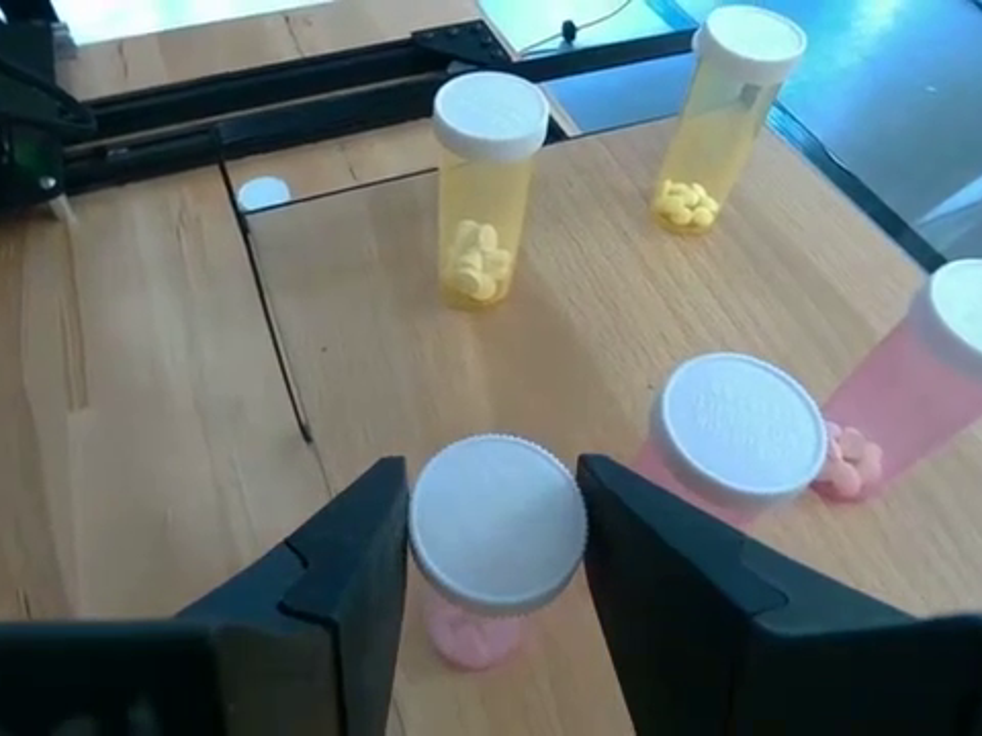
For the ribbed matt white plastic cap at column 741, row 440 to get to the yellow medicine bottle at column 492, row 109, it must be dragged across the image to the left.
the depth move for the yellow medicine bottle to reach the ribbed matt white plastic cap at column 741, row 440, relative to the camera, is closer
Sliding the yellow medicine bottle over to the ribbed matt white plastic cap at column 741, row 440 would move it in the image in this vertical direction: down.
